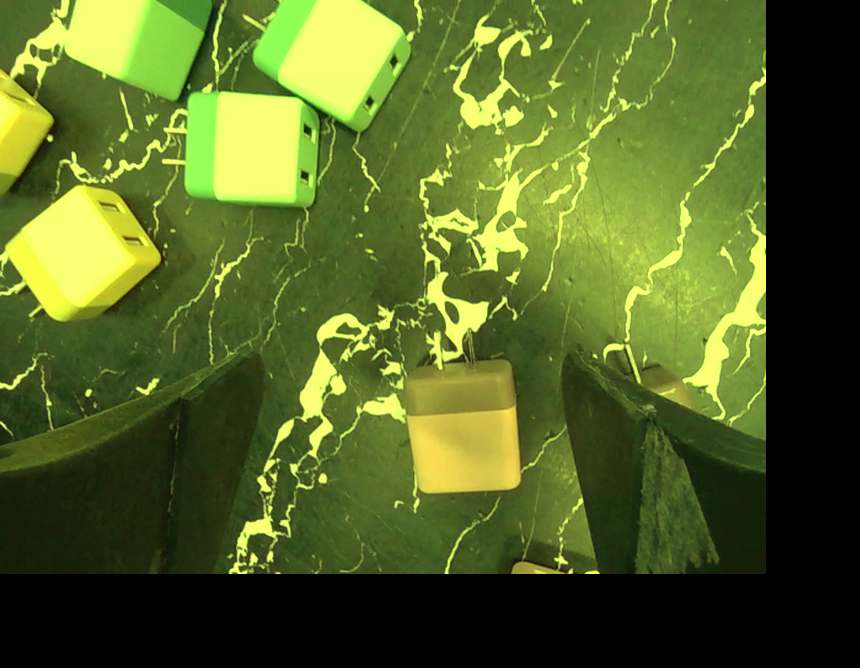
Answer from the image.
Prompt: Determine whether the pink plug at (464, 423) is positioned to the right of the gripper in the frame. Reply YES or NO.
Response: YES

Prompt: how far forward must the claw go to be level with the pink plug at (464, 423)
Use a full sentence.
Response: To be level with the pink plug at (464, 423), the gripper must still advance 0.9 cm.

